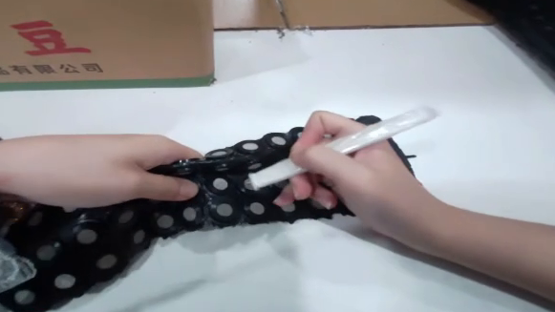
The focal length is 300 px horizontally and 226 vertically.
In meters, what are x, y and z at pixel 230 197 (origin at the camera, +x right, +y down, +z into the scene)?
(-0.032, 0.035, 0.206)

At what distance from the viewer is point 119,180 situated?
0.472 feet

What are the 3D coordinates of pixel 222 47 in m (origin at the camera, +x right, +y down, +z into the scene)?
(-0.065, -0.170, 0.329)

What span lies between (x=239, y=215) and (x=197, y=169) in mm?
47

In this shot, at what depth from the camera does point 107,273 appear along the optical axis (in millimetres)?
180

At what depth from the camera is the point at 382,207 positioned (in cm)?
16.9

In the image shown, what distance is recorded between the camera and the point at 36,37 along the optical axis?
7.68 inches

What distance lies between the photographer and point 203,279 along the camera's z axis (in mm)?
197

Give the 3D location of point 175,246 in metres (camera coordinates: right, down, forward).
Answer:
(-0.067, 0.077, 0.206)

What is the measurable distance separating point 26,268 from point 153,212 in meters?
0.071

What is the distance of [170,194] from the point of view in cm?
18.2

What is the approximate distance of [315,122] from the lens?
0.670ft

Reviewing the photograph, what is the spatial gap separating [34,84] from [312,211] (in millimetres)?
285

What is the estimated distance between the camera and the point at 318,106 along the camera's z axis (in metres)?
0.287

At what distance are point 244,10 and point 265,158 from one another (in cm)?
31.3

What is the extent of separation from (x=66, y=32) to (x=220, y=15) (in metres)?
0.208

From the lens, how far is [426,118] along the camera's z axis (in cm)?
17.4
